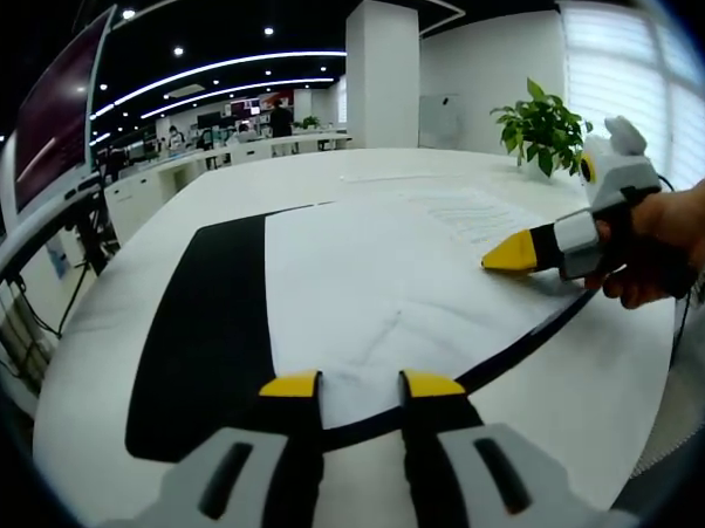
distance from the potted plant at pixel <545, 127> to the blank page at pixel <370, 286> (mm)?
Around 851 mm.
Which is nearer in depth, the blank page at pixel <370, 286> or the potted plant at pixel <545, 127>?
That would be the blank page.
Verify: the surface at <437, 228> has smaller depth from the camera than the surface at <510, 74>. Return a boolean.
True
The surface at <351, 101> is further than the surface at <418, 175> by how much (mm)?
Around 2027 mm deeper.
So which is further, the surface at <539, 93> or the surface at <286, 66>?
The surface at <286, 66> lies farther out.
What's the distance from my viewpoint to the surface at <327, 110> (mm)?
Around 6121 mm.
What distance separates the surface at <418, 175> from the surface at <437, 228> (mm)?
About 332 mm, straight-line.
